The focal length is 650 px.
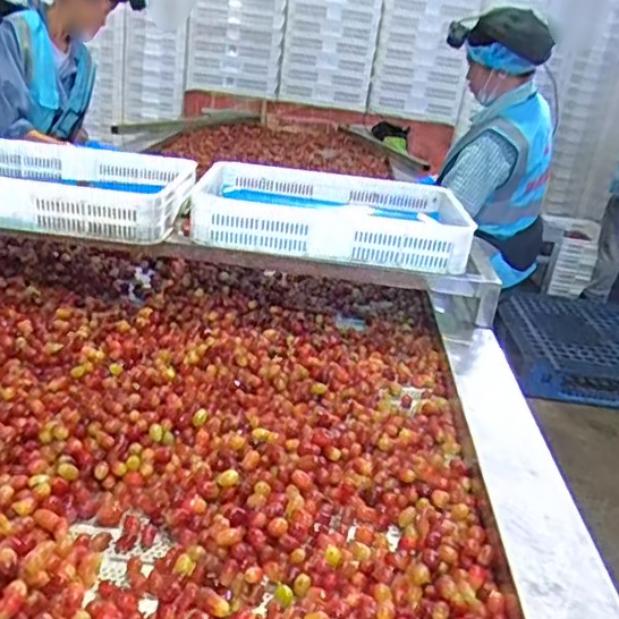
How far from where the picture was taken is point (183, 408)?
40.49 inches

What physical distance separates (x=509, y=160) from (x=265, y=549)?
4.703 ft

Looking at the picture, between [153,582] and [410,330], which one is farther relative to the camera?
[410,330]

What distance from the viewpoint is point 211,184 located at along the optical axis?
5.591 feet

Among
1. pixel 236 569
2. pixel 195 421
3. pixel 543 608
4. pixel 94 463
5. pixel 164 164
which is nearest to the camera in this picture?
pixel 543 608

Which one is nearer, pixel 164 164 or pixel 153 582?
pixel 153 582

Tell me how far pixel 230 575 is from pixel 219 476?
15.5 cm

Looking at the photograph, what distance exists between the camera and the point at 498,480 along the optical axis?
87.1 centimetres

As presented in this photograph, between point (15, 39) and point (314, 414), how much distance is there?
159.9 centimetres

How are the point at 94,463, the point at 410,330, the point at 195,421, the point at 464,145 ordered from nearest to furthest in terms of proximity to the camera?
the point at 94,463
the point at 195,421
the point at 410,330
the point at 464,145

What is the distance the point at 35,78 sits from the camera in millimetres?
2063

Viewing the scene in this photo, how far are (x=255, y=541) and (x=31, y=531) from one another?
26.4cm

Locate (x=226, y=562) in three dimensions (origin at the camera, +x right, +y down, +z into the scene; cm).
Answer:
(-9.9, 30.1, 77.5)

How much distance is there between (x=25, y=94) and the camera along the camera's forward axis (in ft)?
6.680

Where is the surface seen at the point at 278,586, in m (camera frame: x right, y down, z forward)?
(-0.036, 0.320, 0.752)

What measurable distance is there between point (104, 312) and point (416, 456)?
0.700 meters

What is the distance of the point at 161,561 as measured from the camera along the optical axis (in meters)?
0.769

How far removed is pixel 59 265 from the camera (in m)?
1.660

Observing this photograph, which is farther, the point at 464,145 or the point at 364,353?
the point at 464,145

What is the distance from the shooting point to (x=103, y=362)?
1184mm

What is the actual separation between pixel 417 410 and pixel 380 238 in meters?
0.388

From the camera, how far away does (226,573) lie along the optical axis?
0.766m

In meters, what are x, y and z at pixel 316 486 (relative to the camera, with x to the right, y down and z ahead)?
(0.010, 0.246, 0.903)
